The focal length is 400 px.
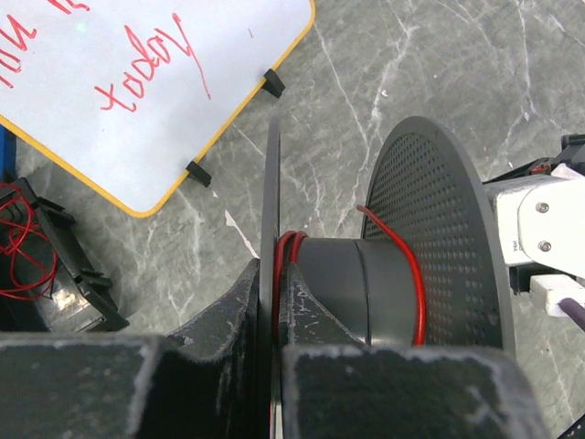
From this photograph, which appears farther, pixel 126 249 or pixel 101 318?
pixel 126 249

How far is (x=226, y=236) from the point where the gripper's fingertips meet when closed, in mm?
332

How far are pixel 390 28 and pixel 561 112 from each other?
25.9 cm

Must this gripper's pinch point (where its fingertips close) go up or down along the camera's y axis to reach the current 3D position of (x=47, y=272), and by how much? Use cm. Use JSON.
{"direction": "down", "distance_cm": 4.2}

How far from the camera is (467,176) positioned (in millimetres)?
129

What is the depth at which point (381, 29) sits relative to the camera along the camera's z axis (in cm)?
54.5

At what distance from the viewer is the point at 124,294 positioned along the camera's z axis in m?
0.453

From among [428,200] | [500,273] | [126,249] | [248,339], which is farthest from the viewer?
[126,249]

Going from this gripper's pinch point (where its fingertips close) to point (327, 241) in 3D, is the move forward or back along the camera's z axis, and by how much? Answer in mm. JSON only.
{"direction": "forward", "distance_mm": 36}

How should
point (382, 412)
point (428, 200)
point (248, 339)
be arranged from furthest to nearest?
point (428, 200), point (248, 339), point (382, 412)

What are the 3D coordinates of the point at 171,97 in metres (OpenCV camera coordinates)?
(-0.128, -0.129, 0.417)

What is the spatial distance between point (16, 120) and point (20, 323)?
0.240 meters

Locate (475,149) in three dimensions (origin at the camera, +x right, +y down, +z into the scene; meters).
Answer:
(0.240, -0.091, 0.514)

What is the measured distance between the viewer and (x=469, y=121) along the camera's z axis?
522 mm

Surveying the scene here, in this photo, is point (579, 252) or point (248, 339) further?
point (579, 252)

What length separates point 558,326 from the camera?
1.541ft

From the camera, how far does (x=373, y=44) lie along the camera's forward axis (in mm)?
540

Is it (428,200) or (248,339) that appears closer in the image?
(248,339)

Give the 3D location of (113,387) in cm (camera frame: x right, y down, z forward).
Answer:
(-1.4, 1.4, 3.2)

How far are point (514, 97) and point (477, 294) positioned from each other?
20.23 inches

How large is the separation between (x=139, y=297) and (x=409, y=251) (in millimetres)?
368

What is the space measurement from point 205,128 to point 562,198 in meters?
0.369

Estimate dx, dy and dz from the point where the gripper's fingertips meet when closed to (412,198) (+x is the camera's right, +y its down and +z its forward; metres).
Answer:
(0.060, -0.028, 0.028)

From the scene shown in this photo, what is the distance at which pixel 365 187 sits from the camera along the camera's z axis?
0.494 metres

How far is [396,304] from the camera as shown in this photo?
0.163 metres

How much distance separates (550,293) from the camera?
0.185 m
